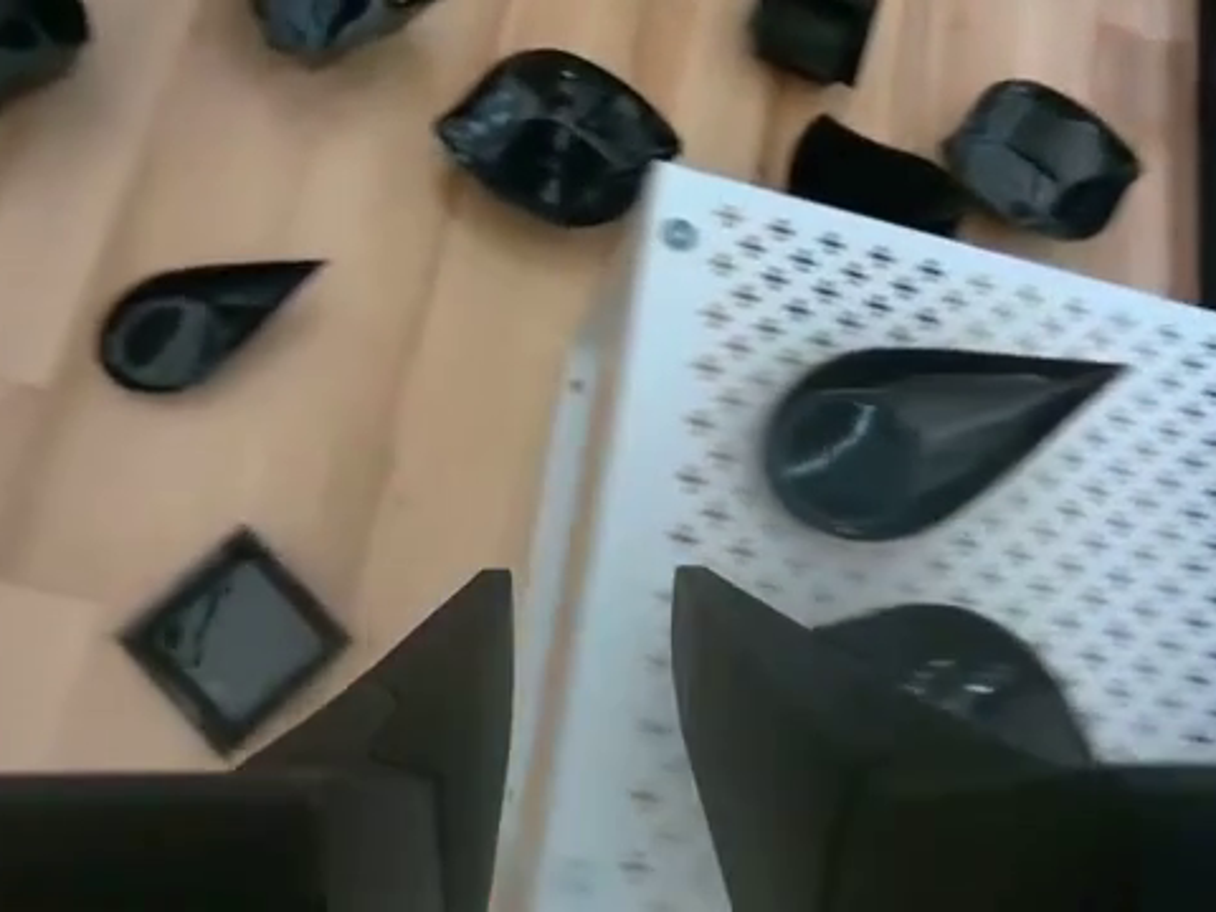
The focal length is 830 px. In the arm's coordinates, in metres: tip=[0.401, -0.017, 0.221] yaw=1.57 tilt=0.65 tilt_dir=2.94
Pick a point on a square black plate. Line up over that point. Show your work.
Square black plate: pixel (234, 637)
Spot straight below the gripper: (462, 661)
Error right in the image ≈ -0.087 m
Error up in the image ≈ 0.007 m
Image right, in the arm's axes = (cos(yaw), sin(yaw)) = (cos(1.57), sin(1.57)) = (0.001, 1.000)
Image up, in the arm's axes = (-sin(yaw), cos(yaw)) = (-1.000, 0.001)
Move = error right · image right + error up · image up = -0.087 · (0.001, 1.000) + 0.007 · (-1.000, 0.001) = (-0.007, -0.087) m
Goal = tip + move = (0.401, -0.017) + (-0.007, -0.087) = (0.394, -0.104) m
Distance to move = √((-0.007)² + (-0.087)²) = 0.087 m
Lined up already (within 0.02 m)? 0.087 ≥ 0.02, so no
